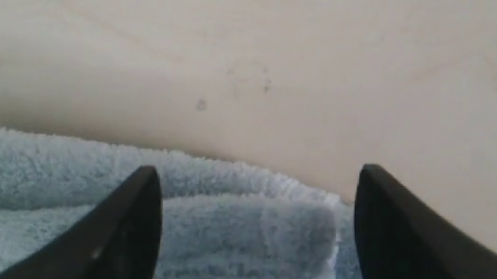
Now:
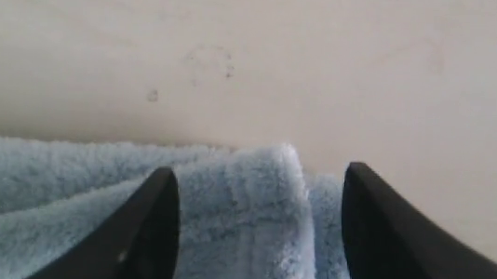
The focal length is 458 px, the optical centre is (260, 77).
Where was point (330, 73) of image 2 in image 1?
[367, 87]
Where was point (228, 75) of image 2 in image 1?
[265, 89]
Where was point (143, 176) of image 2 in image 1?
[188, 180]
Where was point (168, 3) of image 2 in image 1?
[210, 22]
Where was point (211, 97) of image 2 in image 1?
[251, 109]
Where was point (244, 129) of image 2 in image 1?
[283, 140]
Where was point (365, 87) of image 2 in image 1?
[405, 102]
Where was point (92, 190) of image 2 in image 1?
hidden
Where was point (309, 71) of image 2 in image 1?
[344, 84]
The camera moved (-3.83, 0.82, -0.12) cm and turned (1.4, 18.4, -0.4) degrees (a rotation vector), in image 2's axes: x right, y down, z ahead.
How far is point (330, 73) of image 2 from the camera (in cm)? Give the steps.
Match in image 1: (367, 87)
Lens distortion: small
With the camera's turn undone = (367, 87) rotated by (-1.4, -18.4, 0.4) degrees = (218, 98)
Parallax in x = 218 − 330 = -112 px
Pixels from centre = 218 − 260 = -42 px
Depth = (focal length × move right − pixels from centre × move ahead) ÷ parallax = (458 × (-3.83) − (-42) × (-0.12)) ÷ (-112) = (-1754.14 − 5.04) ÷ (-112) = -1759.18 ÷ (-112) = 15.7 cm
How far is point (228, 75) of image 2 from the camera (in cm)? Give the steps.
Match in image 1: (265, 89)
Lens distortion: small
With the camera's turn undone = (265, 89) rotated by (-1.4, -18.4, 0.4) degrees = (113, 101)
Parallax in x = 113 − 228 = -115 px
Pixels from centre = 113 − 260 = -147 px
Depth = (focal length × move right − pixels from centre × move ahead) ÷ parallax = (458 × (-3.83) − (-147) × (-0.12)) ÷ (-115) = (-1754.14 − 17.64) ÷ (-115) = -1771.78 ÷ (-115) = 15.4 cm
